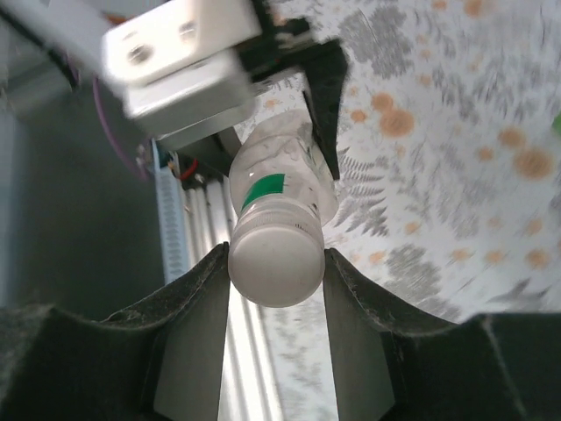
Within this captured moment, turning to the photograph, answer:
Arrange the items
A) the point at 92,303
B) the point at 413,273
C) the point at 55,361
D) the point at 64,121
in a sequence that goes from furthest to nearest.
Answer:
1. the point at 64,121
2. the point at 92,303
3. the point at 413,273
4. the point at 55,361

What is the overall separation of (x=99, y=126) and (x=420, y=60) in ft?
1.938

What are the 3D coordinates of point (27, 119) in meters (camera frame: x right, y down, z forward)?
(-0.561, -0.197, 0.752)

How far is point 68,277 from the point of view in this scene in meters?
0.575

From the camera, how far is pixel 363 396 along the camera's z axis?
7.9 centimetres

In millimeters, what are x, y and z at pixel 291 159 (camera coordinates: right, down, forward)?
(5, -28, 195)

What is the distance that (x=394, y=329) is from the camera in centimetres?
6.2

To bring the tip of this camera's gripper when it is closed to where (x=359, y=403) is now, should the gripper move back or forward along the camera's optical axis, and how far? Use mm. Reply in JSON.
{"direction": "back", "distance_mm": 67}

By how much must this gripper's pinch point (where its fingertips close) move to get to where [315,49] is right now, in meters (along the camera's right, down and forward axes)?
(0.017, -0.094, 0.011)

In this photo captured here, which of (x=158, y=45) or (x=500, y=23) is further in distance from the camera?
(x=500, y=23)

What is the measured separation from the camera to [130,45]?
0.121m

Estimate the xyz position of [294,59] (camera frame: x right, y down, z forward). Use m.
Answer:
(0.006, -0.071, 0.163)

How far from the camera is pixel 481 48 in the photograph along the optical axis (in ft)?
1.588

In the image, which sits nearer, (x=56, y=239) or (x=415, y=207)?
(x=415, y=207)

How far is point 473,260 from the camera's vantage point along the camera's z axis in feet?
1.317

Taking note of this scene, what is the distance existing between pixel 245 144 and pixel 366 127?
322 millimetres

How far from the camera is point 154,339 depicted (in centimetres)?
5.9

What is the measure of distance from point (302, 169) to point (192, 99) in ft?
0.288

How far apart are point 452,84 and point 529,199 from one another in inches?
7.39

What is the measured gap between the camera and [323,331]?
426mm

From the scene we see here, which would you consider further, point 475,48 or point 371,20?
point 371,20

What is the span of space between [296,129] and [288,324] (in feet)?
0.963

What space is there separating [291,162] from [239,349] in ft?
1.106

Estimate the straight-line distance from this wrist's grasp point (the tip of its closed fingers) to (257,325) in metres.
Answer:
0.334

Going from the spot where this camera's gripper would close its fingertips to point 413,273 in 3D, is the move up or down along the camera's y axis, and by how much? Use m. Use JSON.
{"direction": "down", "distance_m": 0.058}

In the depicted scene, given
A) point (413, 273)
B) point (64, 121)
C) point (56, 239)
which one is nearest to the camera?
point (413, 273)

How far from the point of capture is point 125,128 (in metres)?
0.650
